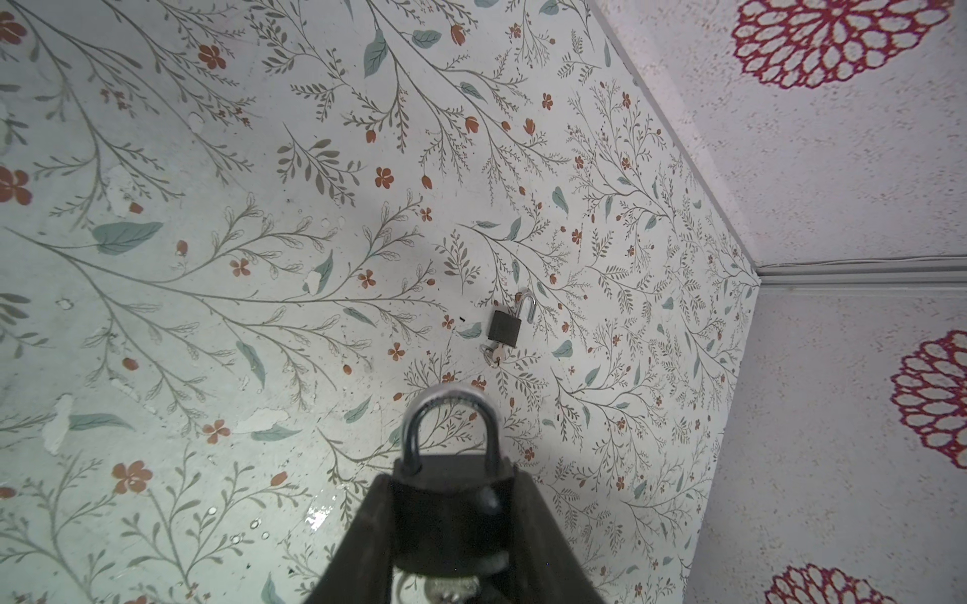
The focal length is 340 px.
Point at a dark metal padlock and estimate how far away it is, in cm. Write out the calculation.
Location: (451, 492)
Edges: (391, 478), (512, 481)
Span in the image = sqrt((512 - 391)^2 + (481 - 478)^2) = 121 px
True span ≈ 3.2 cm
Distance from the camera = focal length * true span / span in the image = 340 * 3.2 / 121 = 9.0 cm
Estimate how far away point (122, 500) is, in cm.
20.3
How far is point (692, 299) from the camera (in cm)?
53.8
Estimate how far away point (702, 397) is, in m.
0.562
